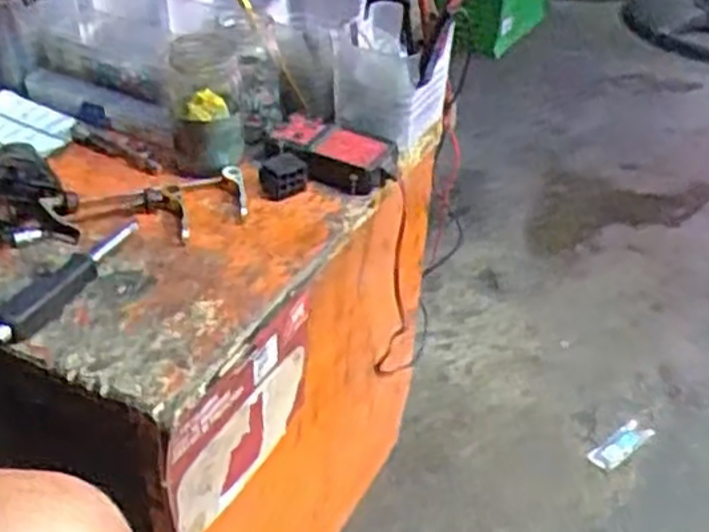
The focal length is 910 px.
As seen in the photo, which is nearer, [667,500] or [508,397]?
[667,500]

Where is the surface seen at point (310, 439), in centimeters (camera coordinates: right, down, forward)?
(-4.3, 17.0, 88.9)

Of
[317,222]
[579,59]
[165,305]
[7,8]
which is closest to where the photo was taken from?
[165,305]

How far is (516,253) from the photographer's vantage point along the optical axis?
1.485 metres

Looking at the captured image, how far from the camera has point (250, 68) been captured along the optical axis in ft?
2.662

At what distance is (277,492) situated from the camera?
83.7cm

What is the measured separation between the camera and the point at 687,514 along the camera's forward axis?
3.594ft

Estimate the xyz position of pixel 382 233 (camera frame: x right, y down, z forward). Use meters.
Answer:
(0.026, -0.030, 0.825)

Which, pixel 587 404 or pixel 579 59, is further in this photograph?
pixel 579 59

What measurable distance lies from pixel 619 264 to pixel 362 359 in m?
0.706

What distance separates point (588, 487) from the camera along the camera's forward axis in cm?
112.7

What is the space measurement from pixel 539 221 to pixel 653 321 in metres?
0.281

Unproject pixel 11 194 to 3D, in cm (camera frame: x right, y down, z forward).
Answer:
(-25.7, -5.3, 69.2)

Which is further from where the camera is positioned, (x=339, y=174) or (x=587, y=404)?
(x=587, y=404)

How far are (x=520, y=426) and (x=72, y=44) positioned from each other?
731 mm

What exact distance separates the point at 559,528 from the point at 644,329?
400 mm

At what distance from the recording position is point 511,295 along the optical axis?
4.699ft

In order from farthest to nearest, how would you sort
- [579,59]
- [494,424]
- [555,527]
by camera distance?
[579,59] → [494,424] → [555,527]

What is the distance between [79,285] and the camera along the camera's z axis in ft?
2.175

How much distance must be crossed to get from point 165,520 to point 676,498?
71.4 centimetres

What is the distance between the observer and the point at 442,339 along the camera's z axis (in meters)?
1.310

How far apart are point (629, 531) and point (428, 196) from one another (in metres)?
0.494

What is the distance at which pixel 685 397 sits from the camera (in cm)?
123.2
